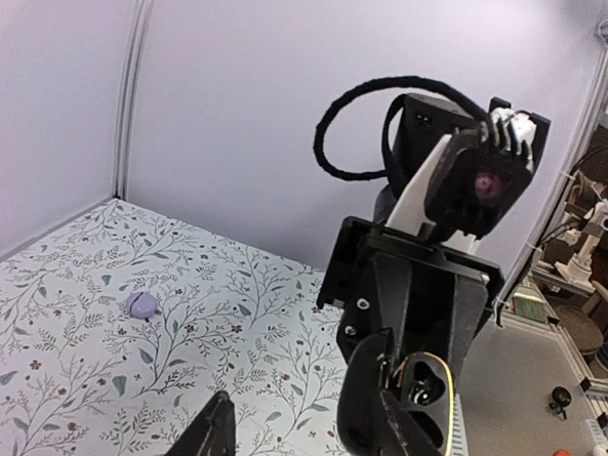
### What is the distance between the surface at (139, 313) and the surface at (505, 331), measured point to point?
About 77.5 centimetres

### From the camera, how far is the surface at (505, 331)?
About 71.4 centimetres

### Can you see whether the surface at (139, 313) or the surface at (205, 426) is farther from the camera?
The surface at (139, 313)

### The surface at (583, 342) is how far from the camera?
About 135.1 centimetres

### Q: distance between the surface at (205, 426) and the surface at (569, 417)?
About 75.1 centimetres

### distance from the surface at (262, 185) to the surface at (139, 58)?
About 44.6 centimetres

